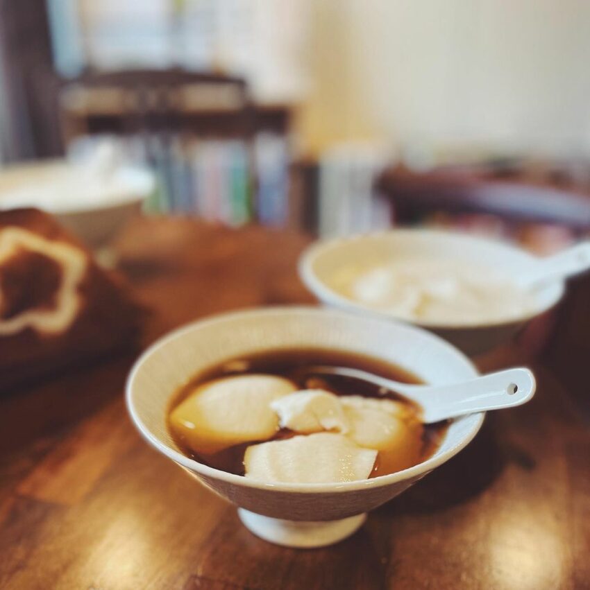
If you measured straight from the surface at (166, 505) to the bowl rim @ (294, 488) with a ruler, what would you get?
9.8 cm

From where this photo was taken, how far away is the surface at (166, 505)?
39.2 cm

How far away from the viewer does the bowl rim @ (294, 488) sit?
31.7 cm

